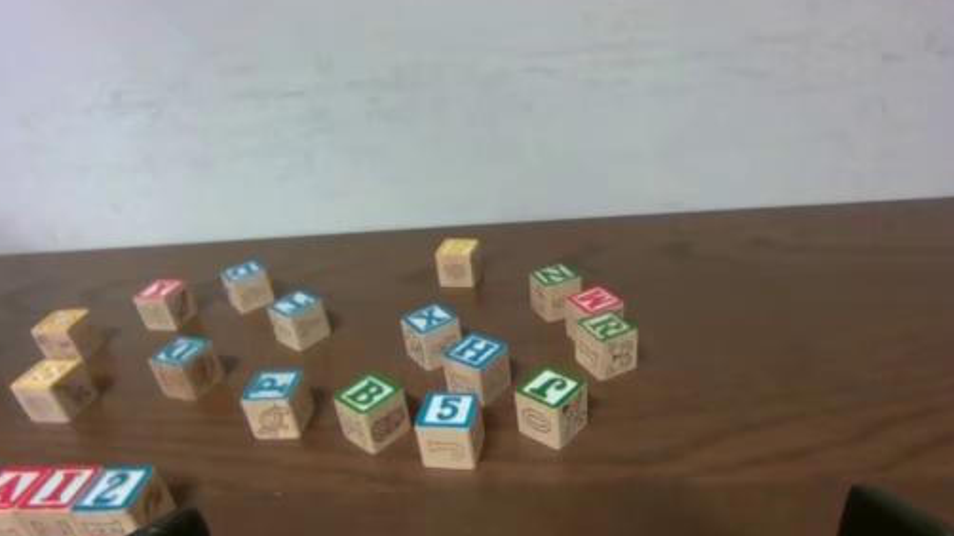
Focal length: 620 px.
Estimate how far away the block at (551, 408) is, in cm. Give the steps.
Actual size ≈ 4.5 cm
Edge pixels: (551, 367), (551, 447)
Apparent size = 447 - 367 = 80 px
Distance from the camera = focal length × actual size / apparent size = 620 × 4.5 / 80 = 34.9 cm
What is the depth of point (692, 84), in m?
0.541
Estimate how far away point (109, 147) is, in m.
0.592
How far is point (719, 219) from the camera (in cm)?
58.4
